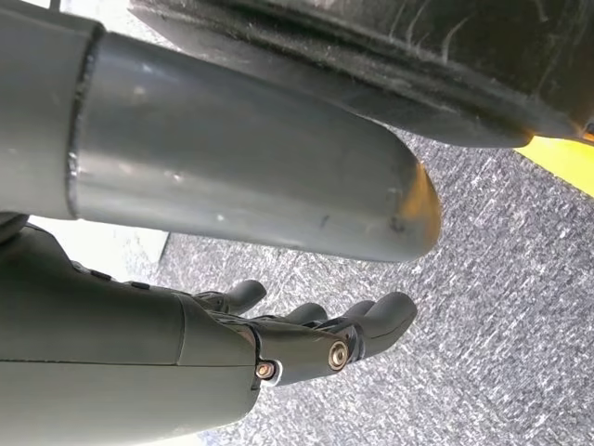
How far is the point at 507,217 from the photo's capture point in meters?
0.345

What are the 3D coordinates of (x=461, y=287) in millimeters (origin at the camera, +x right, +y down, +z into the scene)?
(146, 57, 365)

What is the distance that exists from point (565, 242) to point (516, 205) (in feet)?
0.152

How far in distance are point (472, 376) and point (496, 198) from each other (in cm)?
15.6

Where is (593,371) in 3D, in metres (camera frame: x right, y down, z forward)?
(0.222, 0.111, 0.305)

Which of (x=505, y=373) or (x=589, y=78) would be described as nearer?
(x=589, y=78)

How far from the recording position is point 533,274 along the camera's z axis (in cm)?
33.1

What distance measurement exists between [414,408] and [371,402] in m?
0.045

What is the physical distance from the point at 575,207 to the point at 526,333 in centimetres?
10.7

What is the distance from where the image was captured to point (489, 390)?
1.143 feet

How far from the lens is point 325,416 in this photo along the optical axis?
0.448 m

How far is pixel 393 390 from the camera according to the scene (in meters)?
0.402

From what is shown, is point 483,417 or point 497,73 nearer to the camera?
point 497,73

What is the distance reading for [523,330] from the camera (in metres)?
0.334

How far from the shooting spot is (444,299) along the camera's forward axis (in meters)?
0.374

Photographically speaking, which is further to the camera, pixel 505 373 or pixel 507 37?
pixel 505 373

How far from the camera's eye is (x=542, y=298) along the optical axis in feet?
1.072

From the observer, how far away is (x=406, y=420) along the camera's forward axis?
0.393 meters

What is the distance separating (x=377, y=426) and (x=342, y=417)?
0.040 metres

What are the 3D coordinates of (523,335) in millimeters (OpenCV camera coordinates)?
(185, 92, 334)
